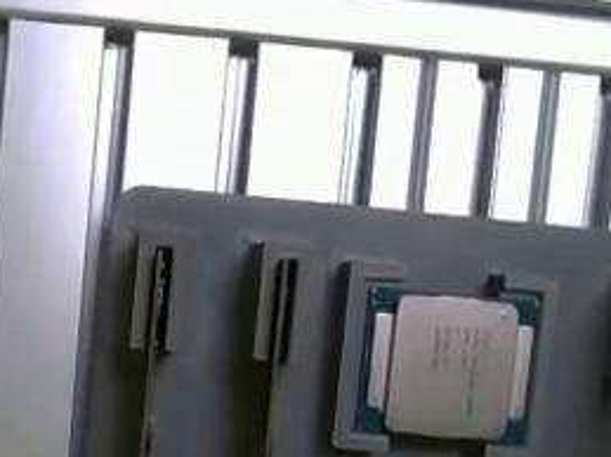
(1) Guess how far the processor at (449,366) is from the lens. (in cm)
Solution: 29.1 cm
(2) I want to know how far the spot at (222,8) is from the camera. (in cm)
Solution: 31.2 cm
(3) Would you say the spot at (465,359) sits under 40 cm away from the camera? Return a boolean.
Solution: True
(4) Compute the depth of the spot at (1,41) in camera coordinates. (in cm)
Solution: 30.1 cm
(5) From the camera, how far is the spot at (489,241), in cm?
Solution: 31.2 cm
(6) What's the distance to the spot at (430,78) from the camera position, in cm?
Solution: 32.4 cm
